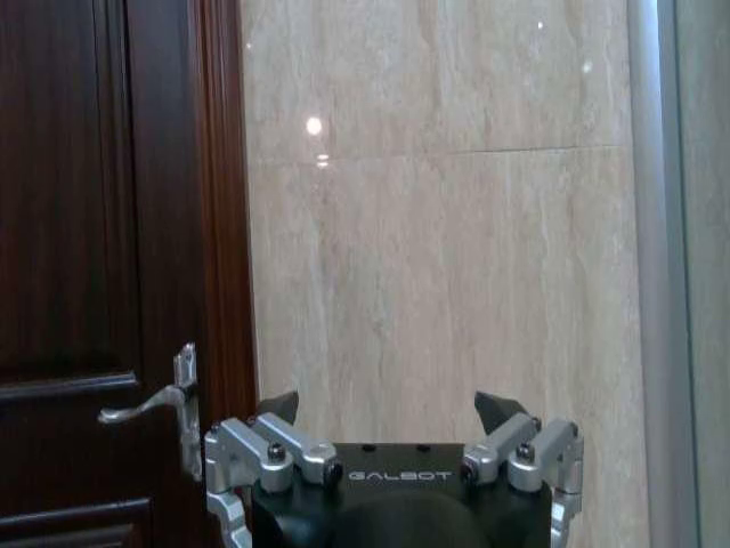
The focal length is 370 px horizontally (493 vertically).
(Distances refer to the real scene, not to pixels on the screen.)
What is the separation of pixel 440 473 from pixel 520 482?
27 mm

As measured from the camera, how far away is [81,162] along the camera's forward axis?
541 millimetres

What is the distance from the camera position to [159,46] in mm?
543

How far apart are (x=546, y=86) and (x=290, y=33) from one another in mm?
339

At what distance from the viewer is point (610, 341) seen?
0.49 m

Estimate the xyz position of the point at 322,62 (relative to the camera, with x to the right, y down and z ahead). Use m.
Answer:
(-0.061, -0.205, 0.472)

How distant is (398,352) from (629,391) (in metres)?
0.31

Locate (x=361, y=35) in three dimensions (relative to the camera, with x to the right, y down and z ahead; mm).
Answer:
(-12, -232, 476)

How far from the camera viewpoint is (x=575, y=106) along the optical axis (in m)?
0.49

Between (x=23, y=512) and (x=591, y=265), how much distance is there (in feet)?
2.74

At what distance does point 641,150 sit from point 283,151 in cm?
46.5

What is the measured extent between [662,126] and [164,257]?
0.69 meters

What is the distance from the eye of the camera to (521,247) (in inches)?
18.99

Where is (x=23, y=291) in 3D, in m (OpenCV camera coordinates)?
(-0.506, 0.017, 0.536)

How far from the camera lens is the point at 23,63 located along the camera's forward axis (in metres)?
0.54

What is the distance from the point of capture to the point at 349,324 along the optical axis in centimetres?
46.6

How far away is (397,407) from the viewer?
1.537ft

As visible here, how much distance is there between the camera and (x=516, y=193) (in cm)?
48.3
